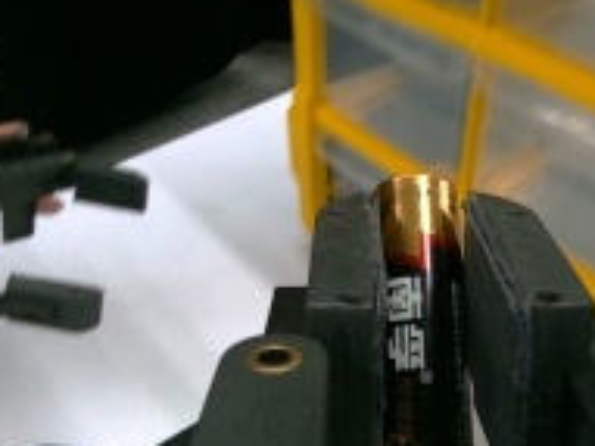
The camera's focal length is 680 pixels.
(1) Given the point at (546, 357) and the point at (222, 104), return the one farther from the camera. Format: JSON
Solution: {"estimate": "point at (222, 104)"}
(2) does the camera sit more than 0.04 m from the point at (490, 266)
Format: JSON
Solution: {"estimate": true}
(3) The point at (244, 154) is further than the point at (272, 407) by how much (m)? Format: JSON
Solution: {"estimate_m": 0.536}
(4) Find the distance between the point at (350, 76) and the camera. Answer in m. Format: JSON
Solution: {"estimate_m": 0.393}
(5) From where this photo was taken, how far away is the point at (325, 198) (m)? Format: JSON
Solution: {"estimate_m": 0.480}
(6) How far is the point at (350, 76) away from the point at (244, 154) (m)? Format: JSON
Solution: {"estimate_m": 0.222}
